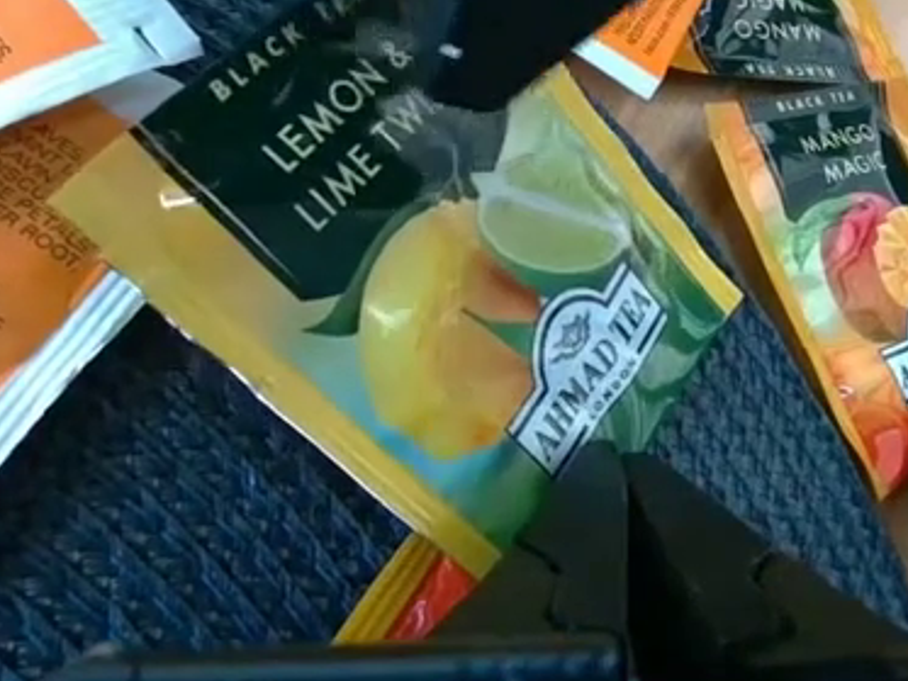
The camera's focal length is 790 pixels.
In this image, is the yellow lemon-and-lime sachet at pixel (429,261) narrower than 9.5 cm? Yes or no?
Yes

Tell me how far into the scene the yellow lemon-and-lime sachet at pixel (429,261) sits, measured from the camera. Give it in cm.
9.7 cm

